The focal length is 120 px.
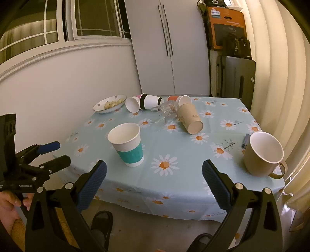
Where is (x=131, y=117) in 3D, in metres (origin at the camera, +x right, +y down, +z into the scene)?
(-0.094, -0.049, 0.502)

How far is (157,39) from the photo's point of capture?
125.3 centimetres

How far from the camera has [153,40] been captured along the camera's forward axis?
1.268 metres

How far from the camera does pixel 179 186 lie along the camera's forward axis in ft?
0.730

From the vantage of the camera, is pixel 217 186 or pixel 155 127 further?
pixel 155 127

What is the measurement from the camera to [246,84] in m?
0.824

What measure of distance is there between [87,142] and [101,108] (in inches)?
11.60

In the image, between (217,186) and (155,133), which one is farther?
(155,133)

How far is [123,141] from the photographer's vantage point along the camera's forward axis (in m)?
0.281

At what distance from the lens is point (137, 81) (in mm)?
1689

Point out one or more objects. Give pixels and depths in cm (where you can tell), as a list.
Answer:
- tan mug [263, 155]
- tan paper cup [191, 119]: 32.4 cm

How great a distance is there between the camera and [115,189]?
0.920 ft

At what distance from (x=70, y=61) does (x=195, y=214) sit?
1112mm

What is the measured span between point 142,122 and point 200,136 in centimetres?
22.4

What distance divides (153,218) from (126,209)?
159mm

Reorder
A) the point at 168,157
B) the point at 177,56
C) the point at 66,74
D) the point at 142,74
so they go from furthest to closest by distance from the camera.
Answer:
the point at 142,74, the point at 177,56, the point at 66,74, the point at 168,157

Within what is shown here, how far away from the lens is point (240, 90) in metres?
0.878

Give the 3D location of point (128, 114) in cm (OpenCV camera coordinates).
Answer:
(-11.5, -6.7, 53.5)
